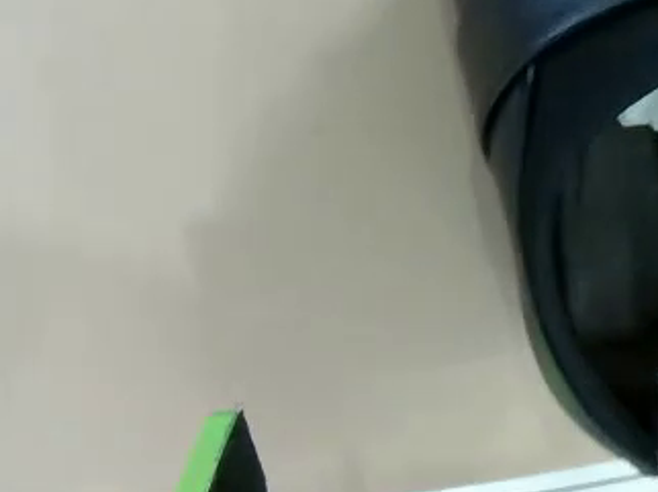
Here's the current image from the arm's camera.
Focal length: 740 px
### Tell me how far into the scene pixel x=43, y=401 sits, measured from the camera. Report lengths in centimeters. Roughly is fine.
Somewhere near 28 centimeters.

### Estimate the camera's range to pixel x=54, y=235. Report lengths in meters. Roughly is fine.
Looks like 0.24 meters.

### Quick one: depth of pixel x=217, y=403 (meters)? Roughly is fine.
0.27 meters from the camera.

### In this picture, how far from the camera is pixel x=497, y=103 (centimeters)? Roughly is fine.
Approximately 14 centimeters.

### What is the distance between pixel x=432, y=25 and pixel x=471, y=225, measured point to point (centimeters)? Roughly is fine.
Just about 6 centimeters.

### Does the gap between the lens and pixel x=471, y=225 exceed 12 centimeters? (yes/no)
yes

